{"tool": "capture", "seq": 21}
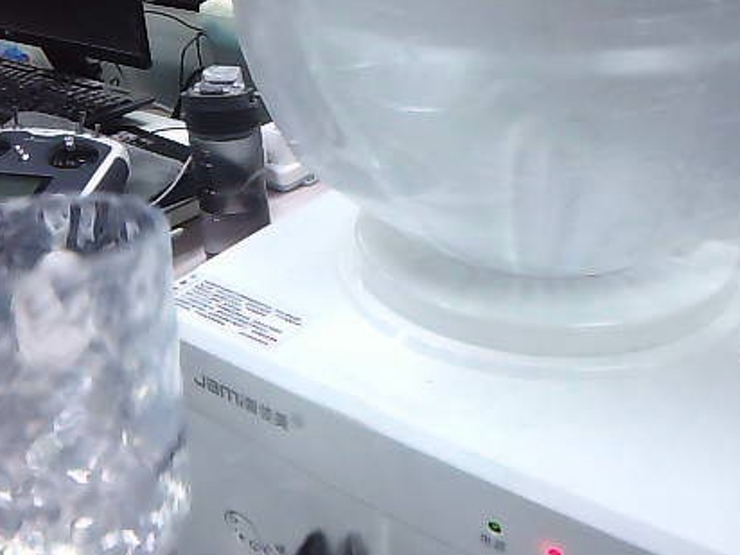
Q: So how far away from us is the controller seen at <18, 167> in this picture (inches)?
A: around 31 inches
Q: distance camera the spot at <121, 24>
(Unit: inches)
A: around 39 inches
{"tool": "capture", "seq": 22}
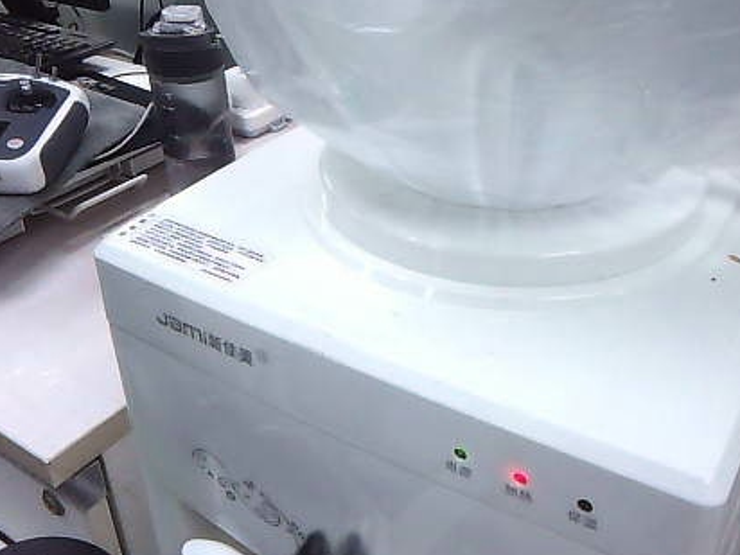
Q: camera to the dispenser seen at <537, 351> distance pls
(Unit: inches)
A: around 13 inches
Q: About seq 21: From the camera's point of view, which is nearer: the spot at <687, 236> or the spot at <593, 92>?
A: the spot at <593, 92>
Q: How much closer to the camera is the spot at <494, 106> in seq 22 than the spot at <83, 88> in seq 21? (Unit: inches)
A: 33 inches
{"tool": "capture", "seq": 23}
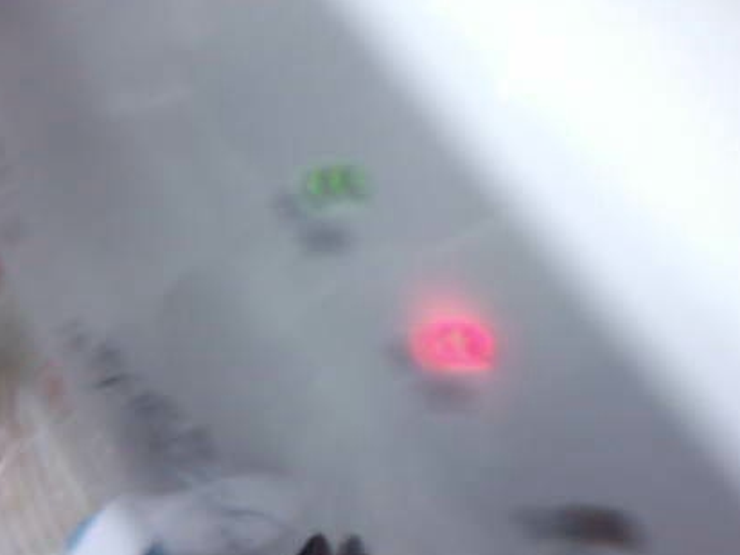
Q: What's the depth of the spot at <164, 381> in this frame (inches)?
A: around 6 inches
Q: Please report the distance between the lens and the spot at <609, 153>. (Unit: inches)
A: around 3 inches
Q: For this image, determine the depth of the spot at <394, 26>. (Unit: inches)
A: around 3 inches
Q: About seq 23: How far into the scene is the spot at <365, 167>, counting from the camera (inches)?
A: around 4 inches
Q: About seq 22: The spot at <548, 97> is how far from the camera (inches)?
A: around 11 inches
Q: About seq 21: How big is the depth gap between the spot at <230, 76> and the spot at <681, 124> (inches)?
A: around 20 inches
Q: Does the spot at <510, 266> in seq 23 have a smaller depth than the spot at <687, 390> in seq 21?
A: yes
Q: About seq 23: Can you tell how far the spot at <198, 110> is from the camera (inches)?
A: around 4 inches
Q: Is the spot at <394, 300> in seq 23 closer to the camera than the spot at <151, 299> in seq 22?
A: yes
